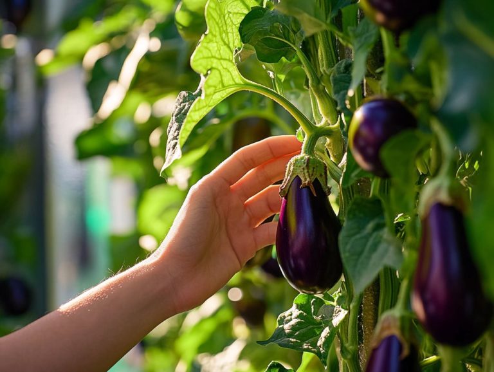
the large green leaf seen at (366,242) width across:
0.049m
